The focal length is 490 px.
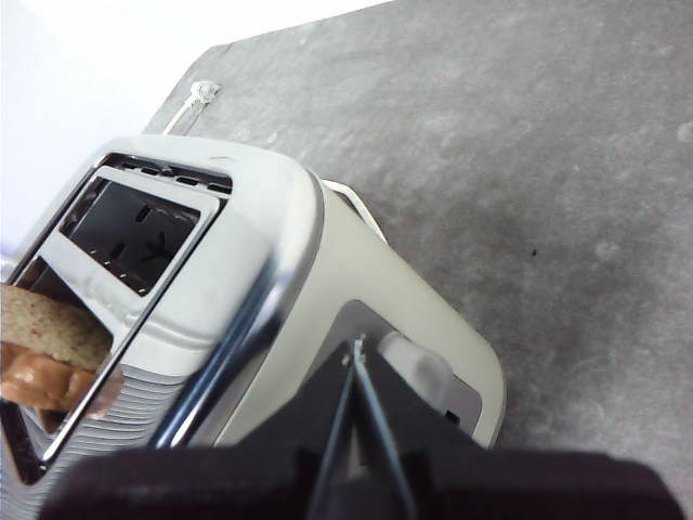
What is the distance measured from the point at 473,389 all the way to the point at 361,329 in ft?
0.28

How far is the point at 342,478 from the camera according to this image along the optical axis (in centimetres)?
10.3

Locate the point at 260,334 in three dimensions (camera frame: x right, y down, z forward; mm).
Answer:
(-26, 21, 134)

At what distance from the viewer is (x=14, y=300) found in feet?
0.66

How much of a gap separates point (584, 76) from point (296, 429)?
354 mm

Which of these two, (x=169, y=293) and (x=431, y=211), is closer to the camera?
(x=169, y=293)

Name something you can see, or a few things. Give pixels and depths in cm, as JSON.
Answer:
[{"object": "button", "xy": [412, 363], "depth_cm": 14.9}]

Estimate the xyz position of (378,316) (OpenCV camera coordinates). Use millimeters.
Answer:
(8, 20, 165)

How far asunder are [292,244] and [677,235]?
8.61 inches

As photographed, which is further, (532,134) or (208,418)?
(532,134)

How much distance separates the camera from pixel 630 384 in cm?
23.5

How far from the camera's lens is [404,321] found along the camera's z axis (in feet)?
0.58

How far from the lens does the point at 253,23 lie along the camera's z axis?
2.505 ft

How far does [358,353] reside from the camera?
0.389 feet

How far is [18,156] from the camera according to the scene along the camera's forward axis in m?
1.06

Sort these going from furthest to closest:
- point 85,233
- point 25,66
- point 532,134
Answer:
1. point 25,66
2. point 532,134
3. point 85,233

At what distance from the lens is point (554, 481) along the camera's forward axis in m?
0.05

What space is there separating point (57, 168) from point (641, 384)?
120.5 cm
